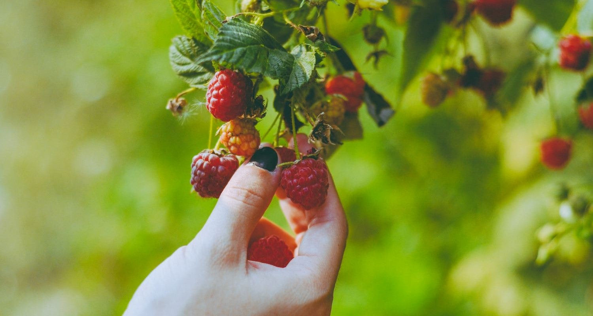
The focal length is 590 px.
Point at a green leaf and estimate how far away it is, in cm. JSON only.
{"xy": [260, 54], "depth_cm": 23.5}
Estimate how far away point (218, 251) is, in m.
0.256
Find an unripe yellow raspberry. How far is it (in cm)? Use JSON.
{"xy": [240, 137], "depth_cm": 26.2}
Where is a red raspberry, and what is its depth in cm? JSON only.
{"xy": [228, 94], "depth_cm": 24.5}
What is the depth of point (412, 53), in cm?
35.3
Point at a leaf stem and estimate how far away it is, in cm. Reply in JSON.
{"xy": [295, 133], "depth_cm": 25.6}
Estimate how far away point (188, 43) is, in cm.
27.9
